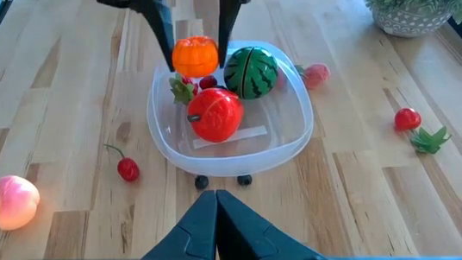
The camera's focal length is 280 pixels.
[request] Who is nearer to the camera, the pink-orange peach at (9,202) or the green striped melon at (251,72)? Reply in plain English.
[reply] Looking at the pink-orange peach at (9,202) and the green striped melon at (251,72), the camera sits closer to the pink-orange peach.
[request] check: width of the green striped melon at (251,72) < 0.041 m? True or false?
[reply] False
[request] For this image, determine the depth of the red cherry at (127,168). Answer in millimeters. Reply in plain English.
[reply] The range from the camera to the red cherry at (127,168) is 305 mm.
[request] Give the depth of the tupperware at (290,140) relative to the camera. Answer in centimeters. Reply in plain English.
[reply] From the lens, the tupperware at (290,140) is about 32.9 cm away.
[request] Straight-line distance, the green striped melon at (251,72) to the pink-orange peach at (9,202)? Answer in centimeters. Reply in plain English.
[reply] The estimated distance from the pink-orange peach at (9,202) to the green striped melon at (251,72) is 29.2 cm.
